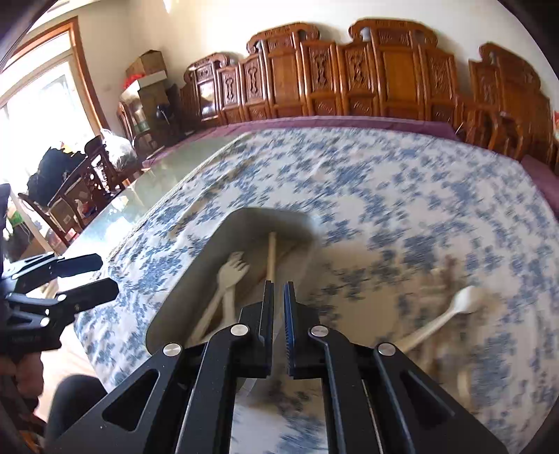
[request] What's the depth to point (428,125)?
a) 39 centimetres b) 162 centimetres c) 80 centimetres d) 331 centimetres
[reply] c
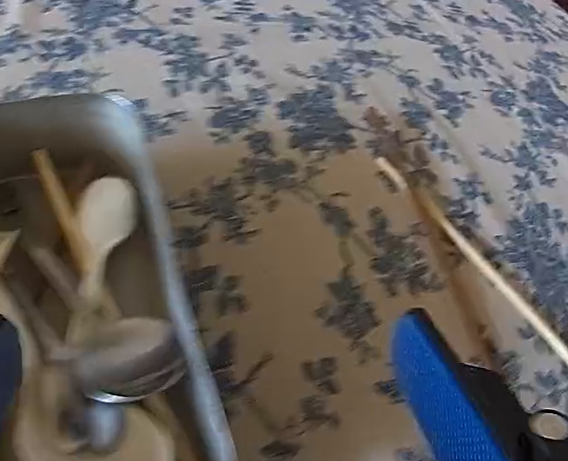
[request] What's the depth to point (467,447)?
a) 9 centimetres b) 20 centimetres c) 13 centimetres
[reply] a
